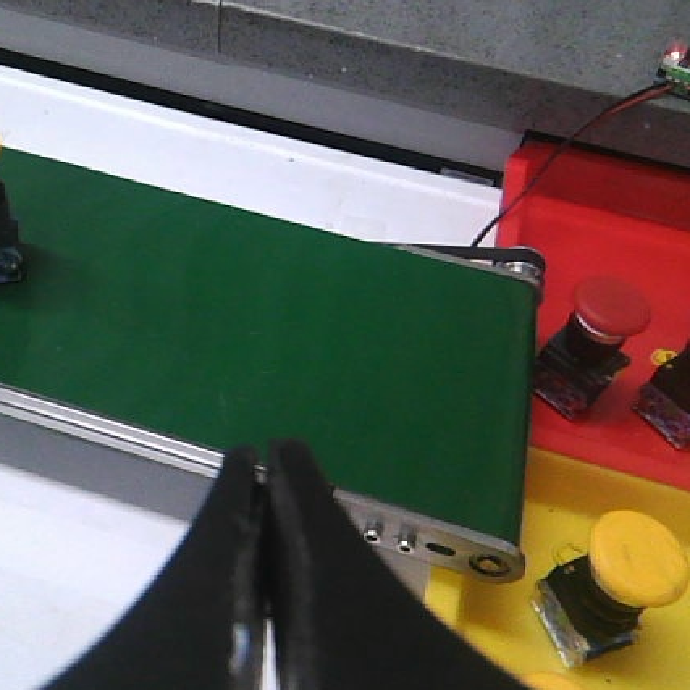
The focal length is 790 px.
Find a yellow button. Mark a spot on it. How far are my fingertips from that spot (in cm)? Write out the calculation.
Where the fingertips would meet: at (278, 508), depth ≈ 11.7 cm
Yellow button: at (639, 563), depth ≈ 30.2 cm
Ahead = object depth - fingertip depth = 30.2 - 11.7 = 18.5 cm
Right of the fingertips ≈ 14.0 cm
Down from the fingertips ≈ 7.1 cm
Total distance = sqrt(ahead^2 + right^2 + down^2) = sqrt(18.5^2 + 14.0^2 + 7.1^2) = 24.3 cm
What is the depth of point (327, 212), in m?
0.542
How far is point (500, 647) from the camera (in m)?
0.352
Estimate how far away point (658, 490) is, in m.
0.380
